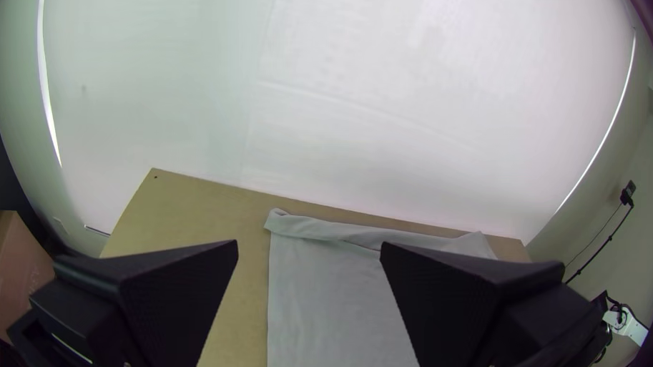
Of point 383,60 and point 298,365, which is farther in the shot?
point 383,60

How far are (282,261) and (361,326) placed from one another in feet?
0.571

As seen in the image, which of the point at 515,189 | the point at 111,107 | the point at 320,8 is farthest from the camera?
the point at 515,189

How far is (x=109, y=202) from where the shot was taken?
52.7 centimetres

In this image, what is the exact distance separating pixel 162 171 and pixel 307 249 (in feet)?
1.156

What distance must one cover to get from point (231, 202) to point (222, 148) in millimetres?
110

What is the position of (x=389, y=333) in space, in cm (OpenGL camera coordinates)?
(10.9, -24.8, -34.8)

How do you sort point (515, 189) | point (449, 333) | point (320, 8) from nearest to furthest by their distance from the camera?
1. point (449, 333)
2. point (320, 8)
3. point (515, 189)

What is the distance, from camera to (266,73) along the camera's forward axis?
14.95 inches

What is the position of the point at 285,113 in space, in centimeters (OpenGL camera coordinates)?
(-7.4, 12.7, -43.1)

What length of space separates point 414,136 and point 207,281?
1.575ft

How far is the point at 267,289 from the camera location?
0.355 metres

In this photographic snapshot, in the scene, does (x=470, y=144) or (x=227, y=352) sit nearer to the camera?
(x=227, y=352)

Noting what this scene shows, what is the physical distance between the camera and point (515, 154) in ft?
1.713

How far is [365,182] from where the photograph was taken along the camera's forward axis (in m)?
0.544

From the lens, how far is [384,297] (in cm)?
39.8

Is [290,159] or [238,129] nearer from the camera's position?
[238,129]

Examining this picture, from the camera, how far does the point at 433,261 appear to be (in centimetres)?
6.9

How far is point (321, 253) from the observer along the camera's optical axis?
44.2cm

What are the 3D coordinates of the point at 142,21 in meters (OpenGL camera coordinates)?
(-0.316, 0.289, -0.269)

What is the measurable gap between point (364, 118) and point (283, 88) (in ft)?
0.519

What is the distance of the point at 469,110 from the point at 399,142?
175 millimetres

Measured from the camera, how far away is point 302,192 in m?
0.547
